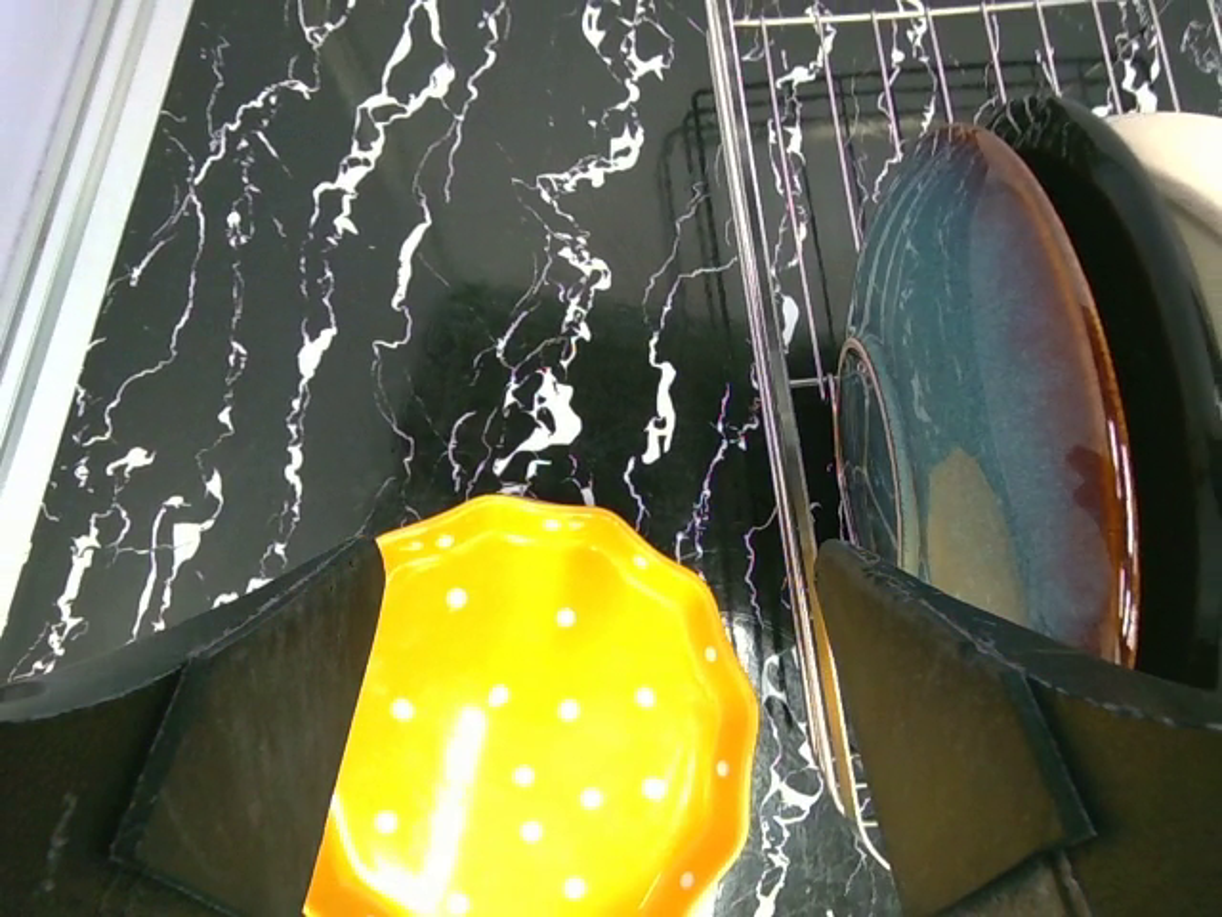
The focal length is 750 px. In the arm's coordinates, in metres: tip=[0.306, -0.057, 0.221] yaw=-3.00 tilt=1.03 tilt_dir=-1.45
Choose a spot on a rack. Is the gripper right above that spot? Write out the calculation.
Rack: at (825, 85)
Spot straight below the gripper: (591, 578)
Offset right in the picture ≈ 0.123 m
Offset up in the picture ≈ 0.269 m
Picture right, in the arm's axes = (cos(yaw), sin(yaw)) = (cos(-3.00), sin(-3.00)) = (-0.990, -0.141)
Picture up, in the arm's axes = (-sin(yaw), cos(yaw)) = (0.141, -0.990)
Move = offset right × picture right + offset up × picture up = 0.123 × (-0.990, -0.141) + 0.269 × (0.141, -0.990) = (-0.084, -0.284) m
Target = tip + move = (0.306, -0.057) + (-0.084, -0.284) = (0.222, -0.341) m
Length of the move = √((-0.084)² + (-0.284)²) = 0.296 m
Lined up (within 0.02 m)? 0.296 ≥ 0.02, so no
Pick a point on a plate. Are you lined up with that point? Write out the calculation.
Plate: at (548, 749)
Spot straight below the gripper: (591, 578)
Offset right in the picture ≈ -0.016 m
Offset up in the picture ≈ -0.070 m
Picture right, in the arm's axes = (cos(yaw), sin(yaw)) = (cos(-3.00), sin(-3.00)) = (-0.990, -0.141)
Picture up, in the arm's axes = (-sin(yaw), cos(yaw)) = (0.141, -0.990)
Move = offset right × picture right + offset up × picture up = -0.016 × (-0.990, -0.141) + (-0.070) × (0.141, -0.990) = (0.006, 0.072) m
Target = tip + move = (0.306, -0.057) + (0.006, 0.072) = (0.312, 0.015) m
Length of the move = √(0.006² + 0.072²) = 0.072 m
Lined up (within 0.02 m)? 0.072 ≥ 0.02, so no
